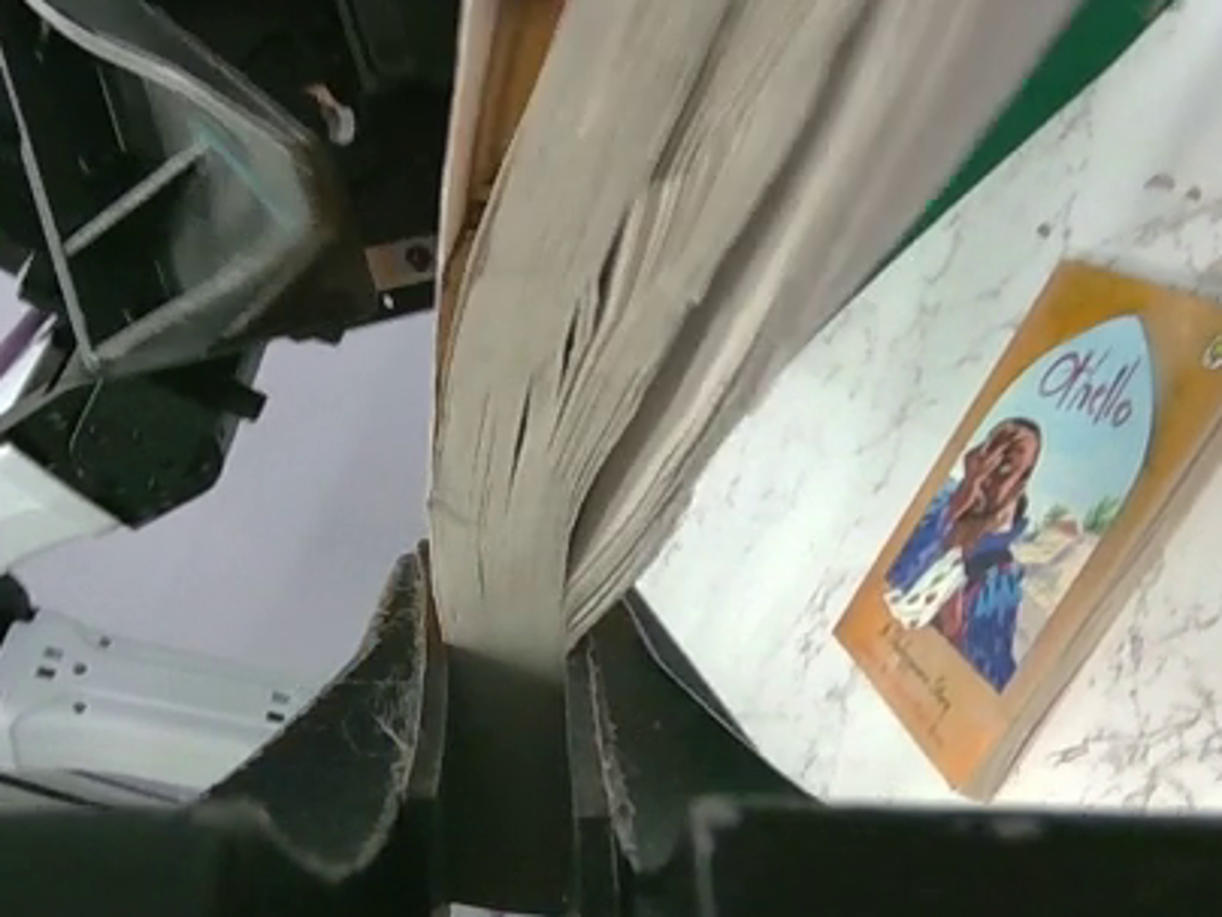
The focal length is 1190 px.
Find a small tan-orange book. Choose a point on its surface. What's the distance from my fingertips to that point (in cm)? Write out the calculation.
Where the fingertips would meet: pixel (517, 585), depth ≈ 14.9 cm
Small tan-orange book: pixel (1126, 379), depth ≈ 44.5 cm
Forward = object depth - fingertip depth = 44.5 - 14.9 = 29.6 cm
Right of the fingertips ≈ 22.7 cm
Down from the fingertips ≈ -3.6 cm
Total distance = √(forward² + right² + down²) = √(29.6² + 22.7² + (-3.6)²) = 37.5 cm
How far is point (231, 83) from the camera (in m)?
0.179
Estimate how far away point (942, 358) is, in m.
0.570
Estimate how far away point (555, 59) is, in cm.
9.3
